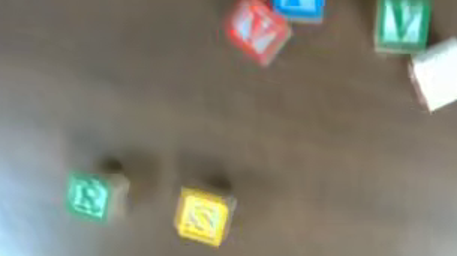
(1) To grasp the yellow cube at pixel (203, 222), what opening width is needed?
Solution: 3.7 cm
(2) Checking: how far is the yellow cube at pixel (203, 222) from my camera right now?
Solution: 34.4 cm
